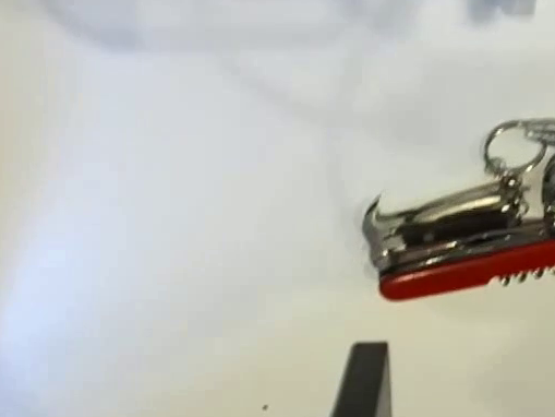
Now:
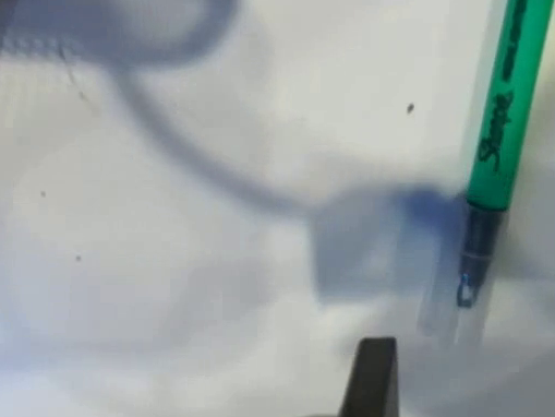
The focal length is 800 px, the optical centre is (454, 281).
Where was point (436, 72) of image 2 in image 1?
out of view
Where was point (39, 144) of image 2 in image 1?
out of view
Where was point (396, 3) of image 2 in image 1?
out of view
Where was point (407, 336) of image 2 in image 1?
[475, 9]
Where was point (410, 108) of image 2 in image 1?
out of view
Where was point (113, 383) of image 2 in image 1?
[252, 60]
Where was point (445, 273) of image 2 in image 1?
out of view
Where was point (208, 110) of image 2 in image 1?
out of view
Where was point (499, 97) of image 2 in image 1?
out of view
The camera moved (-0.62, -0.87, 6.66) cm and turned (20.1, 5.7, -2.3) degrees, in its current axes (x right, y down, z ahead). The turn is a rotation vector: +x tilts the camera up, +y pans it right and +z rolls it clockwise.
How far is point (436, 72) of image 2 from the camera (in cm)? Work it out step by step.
Same point in image 1: out of view, so can't triangulate
Estimated depth ≈ 18.5 cm
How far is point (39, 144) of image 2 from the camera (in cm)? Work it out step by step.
Same point in image 1: out of view, so can't triangulate
Estimated depth ≈ 18.2 cm
